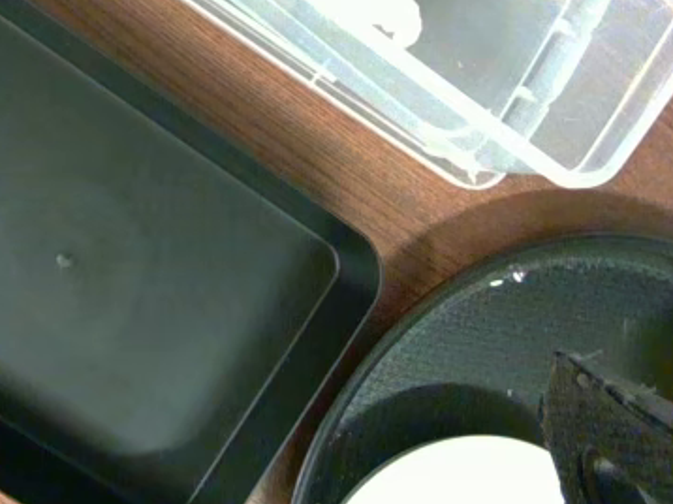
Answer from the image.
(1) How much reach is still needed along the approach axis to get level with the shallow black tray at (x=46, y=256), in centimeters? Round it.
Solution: Looks like 19 cm.
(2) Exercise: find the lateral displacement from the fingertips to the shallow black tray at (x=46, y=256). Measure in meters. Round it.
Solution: It comes to 0.10 m to the left.
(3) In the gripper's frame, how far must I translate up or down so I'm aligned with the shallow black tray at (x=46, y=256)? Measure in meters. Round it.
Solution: It's 0.10 m down.
